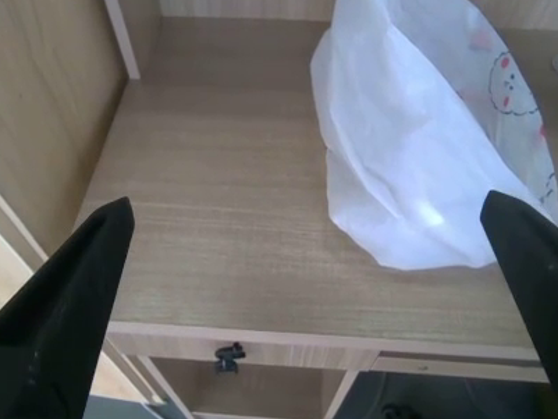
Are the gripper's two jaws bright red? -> No, the gripper's two jaws are black.
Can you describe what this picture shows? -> A gripper with two dark jaws is looking down at a light brown shelf with a crumpled white plastic bag with a cartoon print on its right side.
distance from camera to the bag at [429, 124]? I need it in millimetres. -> Around 379 mm
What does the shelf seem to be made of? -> It seems to be made of wood or a wood-look board.
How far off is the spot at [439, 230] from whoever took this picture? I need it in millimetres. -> Around 396 mm
